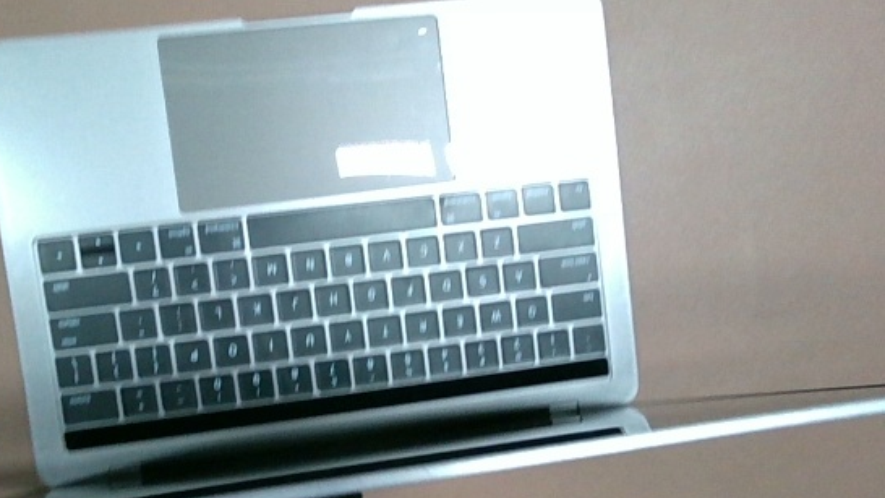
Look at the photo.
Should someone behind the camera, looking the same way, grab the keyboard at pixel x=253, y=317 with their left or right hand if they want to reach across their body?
right
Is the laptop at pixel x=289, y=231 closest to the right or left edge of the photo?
left
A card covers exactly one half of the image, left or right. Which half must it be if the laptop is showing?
right
